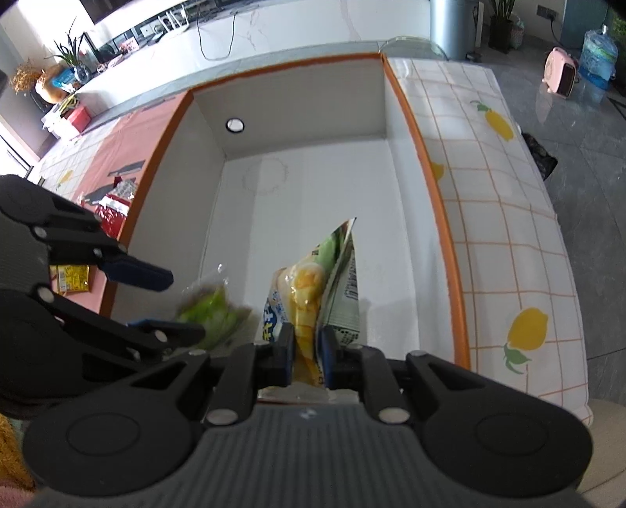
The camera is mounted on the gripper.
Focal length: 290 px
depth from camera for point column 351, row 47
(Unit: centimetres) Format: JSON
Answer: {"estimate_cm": 124.8}
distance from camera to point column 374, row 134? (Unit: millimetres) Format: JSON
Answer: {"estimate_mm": 325}
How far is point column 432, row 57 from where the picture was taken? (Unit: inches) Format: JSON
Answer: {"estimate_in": 43.6}
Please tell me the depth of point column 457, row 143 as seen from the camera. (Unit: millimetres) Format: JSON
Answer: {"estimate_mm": 306}
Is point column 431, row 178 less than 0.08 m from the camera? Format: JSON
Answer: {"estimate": false}
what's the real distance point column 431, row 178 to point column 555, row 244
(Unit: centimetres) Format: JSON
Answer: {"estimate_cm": 22.4}
